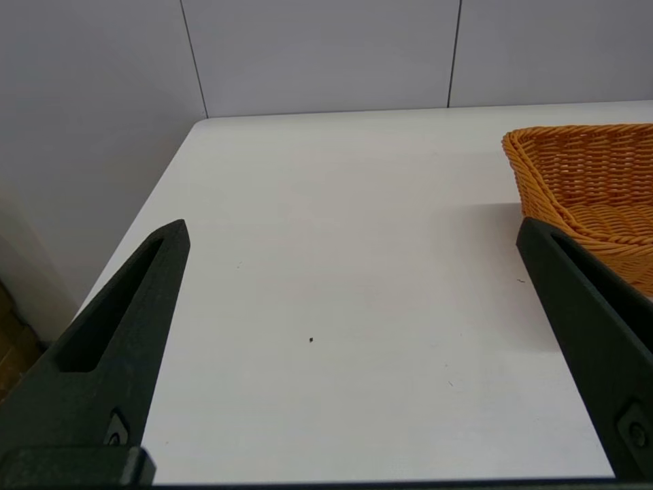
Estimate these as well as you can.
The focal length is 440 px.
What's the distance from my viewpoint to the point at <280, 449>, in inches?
11.6 in.

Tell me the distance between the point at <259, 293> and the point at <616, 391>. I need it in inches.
13.8 in.

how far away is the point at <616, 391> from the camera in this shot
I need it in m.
0.080 m.

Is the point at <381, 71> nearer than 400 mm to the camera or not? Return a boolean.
False

